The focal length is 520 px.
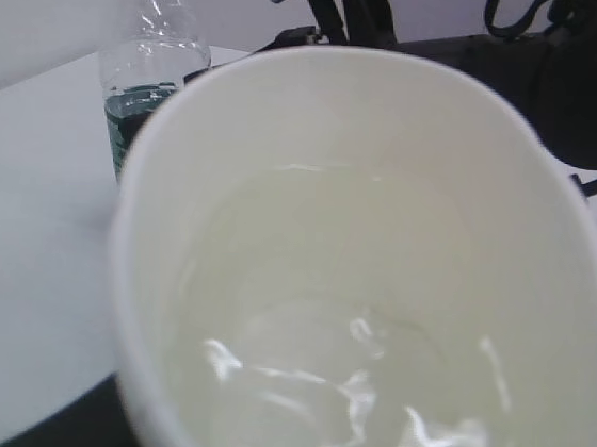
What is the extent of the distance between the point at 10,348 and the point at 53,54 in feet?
1.404

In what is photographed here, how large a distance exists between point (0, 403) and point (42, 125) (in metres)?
0.296

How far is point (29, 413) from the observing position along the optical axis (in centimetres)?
23.7

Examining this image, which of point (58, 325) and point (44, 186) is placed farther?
point (44, 186)

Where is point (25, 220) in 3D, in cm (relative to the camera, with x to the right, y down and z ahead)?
(-17.8, -0.2, 35.1)

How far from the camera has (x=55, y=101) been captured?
1.677 feet

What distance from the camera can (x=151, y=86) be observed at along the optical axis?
0.290 meters

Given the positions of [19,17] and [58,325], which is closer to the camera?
[58,325]

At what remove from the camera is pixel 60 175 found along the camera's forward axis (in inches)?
15.77

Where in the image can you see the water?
[348, 396]

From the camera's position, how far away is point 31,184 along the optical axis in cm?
38.8

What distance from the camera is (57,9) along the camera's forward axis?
570 millimetres

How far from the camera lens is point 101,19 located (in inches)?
25.07

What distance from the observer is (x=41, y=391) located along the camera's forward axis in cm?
24.6

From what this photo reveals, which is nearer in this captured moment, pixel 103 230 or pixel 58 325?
pixel 58 325

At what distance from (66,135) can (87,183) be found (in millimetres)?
88

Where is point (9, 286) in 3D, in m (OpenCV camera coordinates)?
(-0.160, 0.035, 0.300)

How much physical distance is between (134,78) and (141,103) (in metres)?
0.014
